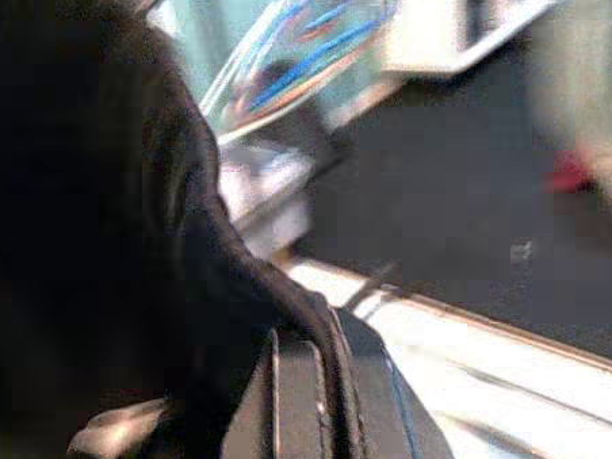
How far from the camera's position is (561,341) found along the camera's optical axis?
104.4 centimetres

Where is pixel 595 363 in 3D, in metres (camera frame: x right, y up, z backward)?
(0.512, -0.239, -0.988)

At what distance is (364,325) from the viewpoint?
8.8cm

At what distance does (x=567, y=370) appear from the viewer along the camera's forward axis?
971mm

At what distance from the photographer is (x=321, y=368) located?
0.262ft

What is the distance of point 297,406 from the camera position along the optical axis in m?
0.073

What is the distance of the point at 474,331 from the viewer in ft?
3.572

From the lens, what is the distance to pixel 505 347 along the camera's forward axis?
1.040 meters

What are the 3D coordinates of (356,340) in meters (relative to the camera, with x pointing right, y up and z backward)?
(0.008, -0.017, -0.083)

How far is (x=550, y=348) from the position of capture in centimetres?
104.1

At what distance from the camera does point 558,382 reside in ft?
3.118
